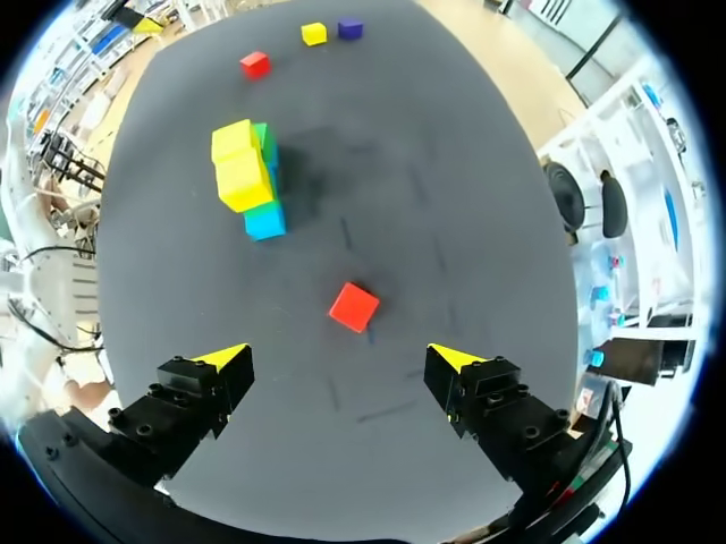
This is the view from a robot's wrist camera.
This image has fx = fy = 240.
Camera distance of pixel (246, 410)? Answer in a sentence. Measured from the camera, pixel (246, 410) is 7.8 inches away.
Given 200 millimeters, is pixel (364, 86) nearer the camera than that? No.
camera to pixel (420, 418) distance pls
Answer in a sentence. Looking through the camera, pixel (420, 418) is about 7.9 inches away.
